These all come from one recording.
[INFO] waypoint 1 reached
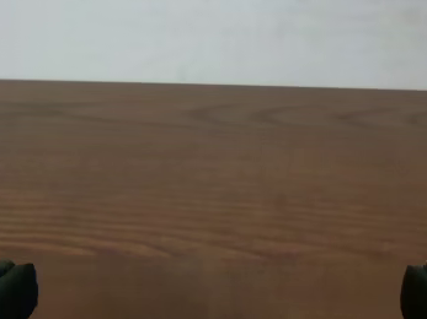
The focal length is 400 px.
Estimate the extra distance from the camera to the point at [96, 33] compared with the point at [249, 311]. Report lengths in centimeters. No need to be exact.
29 cm farther.
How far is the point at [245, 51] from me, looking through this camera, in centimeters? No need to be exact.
About 58 cm.
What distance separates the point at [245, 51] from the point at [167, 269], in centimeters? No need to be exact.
Looks like 37 cm.
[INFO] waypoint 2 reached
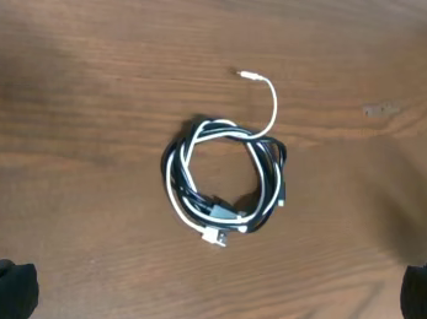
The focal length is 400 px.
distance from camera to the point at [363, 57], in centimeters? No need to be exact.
The depth is 61 cm.
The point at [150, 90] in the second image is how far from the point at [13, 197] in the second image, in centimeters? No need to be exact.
Somewhere around 17 cm.
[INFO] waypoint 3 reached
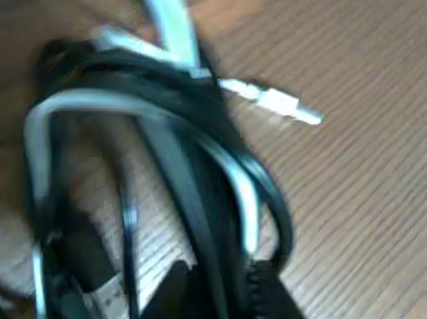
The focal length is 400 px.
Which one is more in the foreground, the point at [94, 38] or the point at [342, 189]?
Looks like the point at [94, 38].
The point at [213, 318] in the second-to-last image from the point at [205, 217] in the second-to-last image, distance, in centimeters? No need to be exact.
Roughly 9 cm.
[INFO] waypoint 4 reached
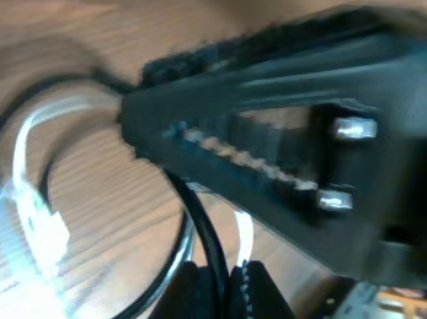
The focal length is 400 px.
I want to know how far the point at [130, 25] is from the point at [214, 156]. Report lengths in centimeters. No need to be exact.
I'd say 23 cm.
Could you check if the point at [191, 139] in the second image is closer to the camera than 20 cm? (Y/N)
N
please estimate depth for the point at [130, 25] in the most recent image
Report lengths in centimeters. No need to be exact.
31 cm, roughly.
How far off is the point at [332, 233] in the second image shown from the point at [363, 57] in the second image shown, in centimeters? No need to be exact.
30 cm or so.
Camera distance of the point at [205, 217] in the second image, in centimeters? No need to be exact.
I'd say 38 cm.
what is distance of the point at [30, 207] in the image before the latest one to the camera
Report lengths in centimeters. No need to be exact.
The camera is 14 cm from the point at [30, 207] in the image before the latest one.
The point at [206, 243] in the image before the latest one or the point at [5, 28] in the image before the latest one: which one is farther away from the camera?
The point at [5, 28] in the image before the latest one is the farther one.
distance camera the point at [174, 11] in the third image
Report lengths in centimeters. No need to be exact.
The point at [174, 11] in the third image sits about 16 cm away.
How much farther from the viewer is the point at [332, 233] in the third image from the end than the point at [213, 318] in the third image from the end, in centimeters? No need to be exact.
By about 10 cm.
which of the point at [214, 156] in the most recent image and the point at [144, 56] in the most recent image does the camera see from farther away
The point at [144, 56] in the most recent image, by depth.
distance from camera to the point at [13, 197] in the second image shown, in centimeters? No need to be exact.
I'd estimate 33 cm.
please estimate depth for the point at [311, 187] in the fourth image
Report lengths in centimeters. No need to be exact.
Estimated at 11 cm.
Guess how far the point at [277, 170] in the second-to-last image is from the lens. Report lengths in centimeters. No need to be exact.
The depth is 18 cm.
